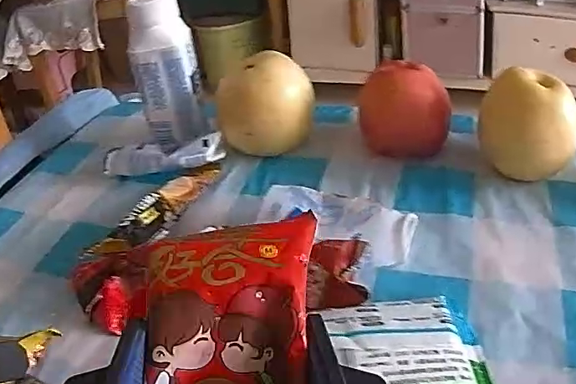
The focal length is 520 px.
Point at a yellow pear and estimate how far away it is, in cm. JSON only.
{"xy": [266, 104], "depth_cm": 38.0}
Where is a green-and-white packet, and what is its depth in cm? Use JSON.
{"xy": [412, 360], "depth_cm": 20.8}
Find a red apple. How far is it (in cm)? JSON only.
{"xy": [404, 109], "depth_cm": 35.2}
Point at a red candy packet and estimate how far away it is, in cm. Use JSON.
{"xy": [224, 343], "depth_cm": 10.5}
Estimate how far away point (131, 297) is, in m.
0.275
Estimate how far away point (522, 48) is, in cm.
112.7
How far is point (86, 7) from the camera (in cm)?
133.3
